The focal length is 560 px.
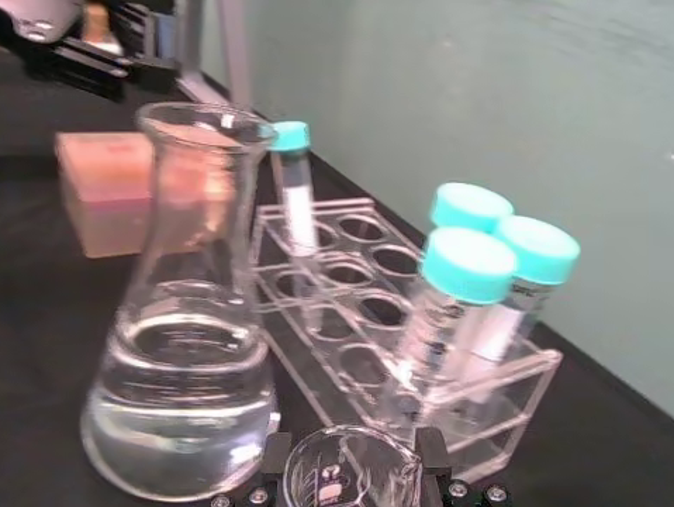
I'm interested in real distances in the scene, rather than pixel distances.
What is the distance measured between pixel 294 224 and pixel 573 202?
583 mm

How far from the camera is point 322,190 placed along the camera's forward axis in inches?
20.74

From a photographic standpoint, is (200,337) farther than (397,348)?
No

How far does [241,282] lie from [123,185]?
0.175 metres

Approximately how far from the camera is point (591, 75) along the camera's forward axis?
0.708 m

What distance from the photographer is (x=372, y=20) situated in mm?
1008

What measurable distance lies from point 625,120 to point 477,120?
22.9 centimetres

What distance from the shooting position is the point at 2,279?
32.3 cm

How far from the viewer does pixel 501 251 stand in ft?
0.672

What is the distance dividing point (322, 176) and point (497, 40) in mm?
425

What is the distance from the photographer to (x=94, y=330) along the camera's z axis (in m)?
0.305

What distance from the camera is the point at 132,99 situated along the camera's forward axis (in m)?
0.623

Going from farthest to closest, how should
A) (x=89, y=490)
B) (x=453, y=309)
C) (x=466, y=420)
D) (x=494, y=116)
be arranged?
(x=494, y=116) → (x=466, y=420) → (x=89, y=490) → (x=453, y=309)

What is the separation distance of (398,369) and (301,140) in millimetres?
124

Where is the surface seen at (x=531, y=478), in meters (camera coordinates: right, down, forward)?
(0.099, 0.114, 0.279)

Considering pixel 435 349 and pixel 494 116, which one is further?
pixel 494 116

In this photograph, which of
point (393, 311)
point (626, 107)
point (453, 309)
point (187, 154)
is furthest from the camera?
point (626, 107)

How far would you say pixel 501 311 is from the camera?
22.7cm

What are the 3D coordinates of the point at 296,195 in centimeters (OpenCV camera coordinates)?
(-2.1, -3.0, 28.7)

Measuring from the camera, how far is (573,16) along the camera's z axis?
0.713 metres

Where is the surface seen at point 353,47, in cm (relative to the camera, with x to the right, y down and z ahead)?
(3.2, -39.5, 106.4)

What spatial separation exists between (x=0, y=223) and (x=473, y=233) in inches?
12.65

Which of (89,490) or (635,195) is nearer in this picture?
(89,490)
